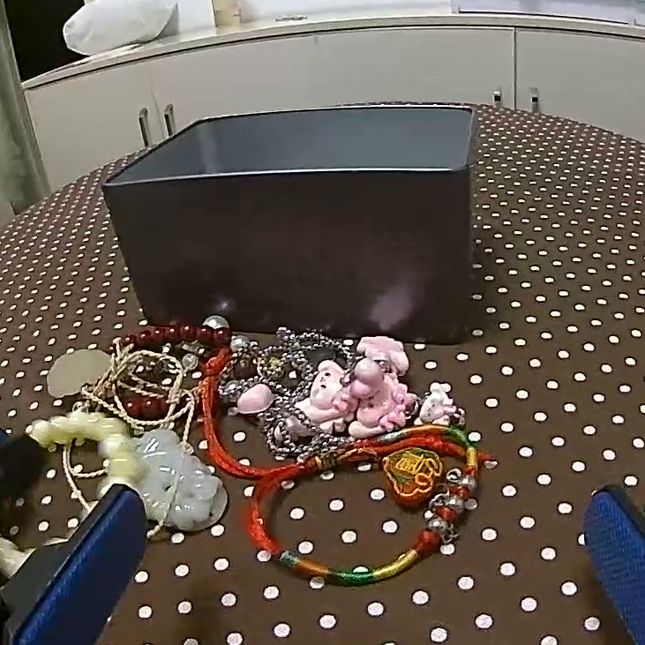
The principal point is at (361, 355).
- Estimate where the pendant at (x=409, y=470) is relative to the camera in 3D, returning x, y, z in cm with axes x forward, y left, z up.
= 14.7, -1.3, -3.7
